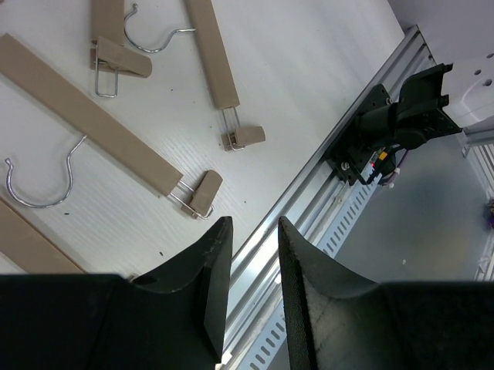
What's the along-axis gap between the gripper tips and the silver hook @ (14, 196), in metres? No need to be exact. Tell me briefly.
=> Around 0.07 meters to go.
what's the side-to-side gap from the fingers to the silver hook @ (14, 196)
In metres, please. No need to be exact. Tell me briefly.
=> Probably 0.20 meters left.
